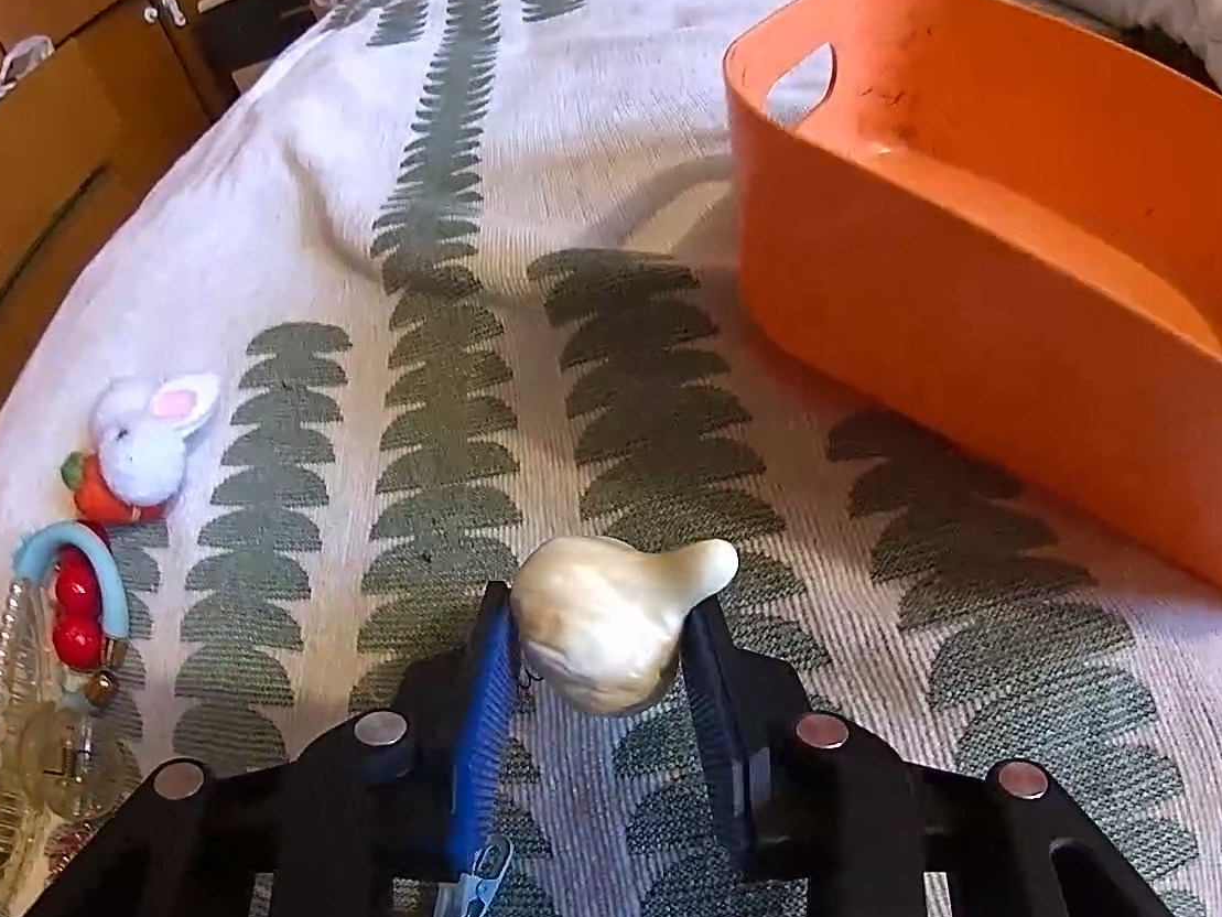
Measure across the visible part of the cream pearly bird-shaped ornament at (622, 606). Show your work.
Physical span ~ 3.0 cm
Opposite edges: (621, 715), (624, 544)
Span in the image = sqrt((624 - 621)**2 + (715 - 544)**2) = 171 px
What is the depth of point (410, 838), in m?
0.07
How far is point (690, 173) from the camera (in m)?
0.24
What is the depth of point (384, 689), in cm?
14.8
